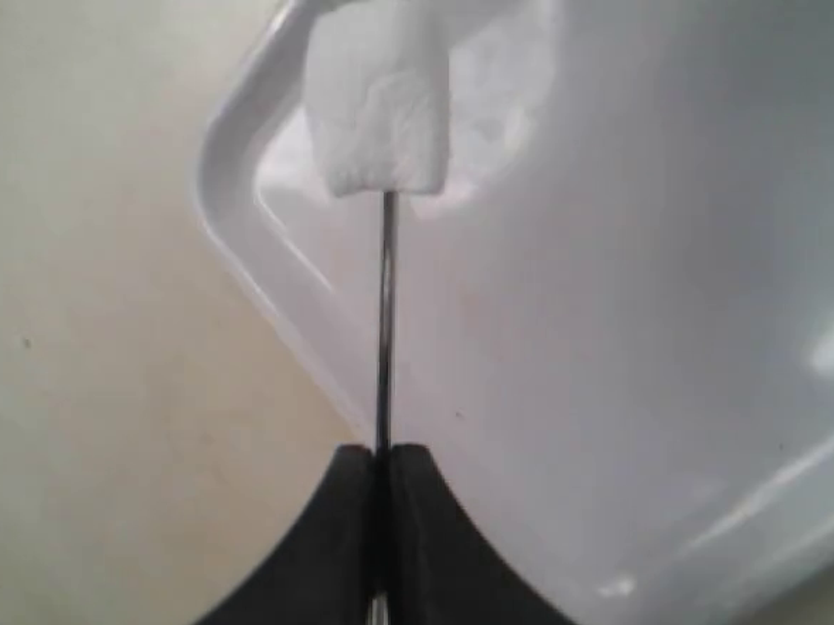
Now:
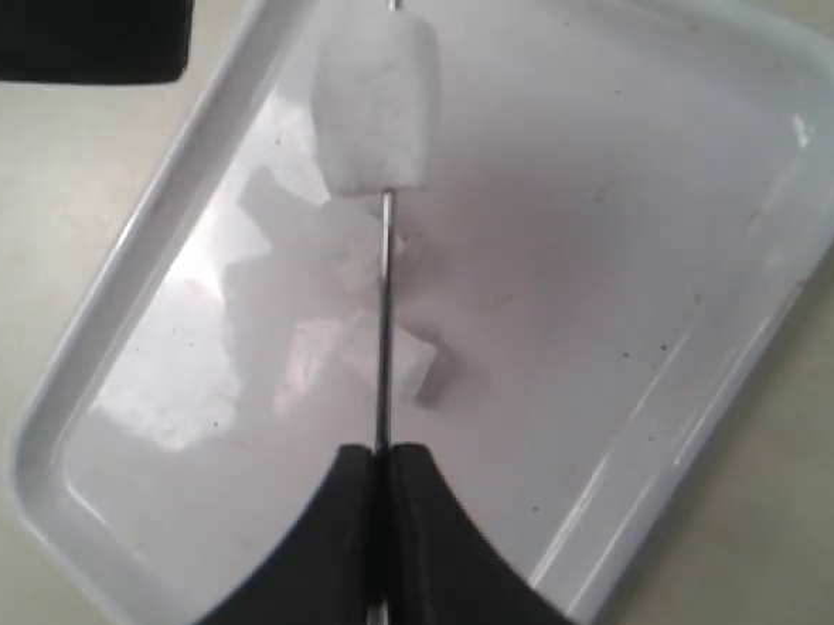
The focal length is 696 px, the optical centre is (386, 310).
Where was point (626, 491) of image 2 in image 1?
out of view
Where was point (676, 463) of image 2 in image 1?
out of view
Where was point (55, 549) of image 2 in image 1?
[239, 262]
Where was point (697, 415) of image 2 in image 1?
out of view
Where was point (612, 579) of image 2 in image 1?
out of view
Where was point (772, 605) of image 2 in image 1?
out of view
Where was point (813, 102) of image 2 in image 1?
out of view
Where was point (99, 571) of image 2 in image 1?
[286, 295]
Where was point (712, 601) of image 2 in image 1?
out of view
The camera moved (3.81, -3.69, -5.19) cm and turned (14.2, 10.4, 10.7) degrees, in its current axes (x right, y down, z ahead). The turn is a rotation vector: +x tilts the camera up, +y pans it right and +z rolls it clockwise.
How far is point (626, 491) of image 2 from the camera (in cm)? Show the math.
Match in image 1: out of view, so can't triangulate
Depth ≈ 19.0 cm
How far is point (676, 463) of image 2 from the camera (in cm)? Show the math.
Match in image 1: out of view, so can't triangulate
Depth ≈ 18.4 cm
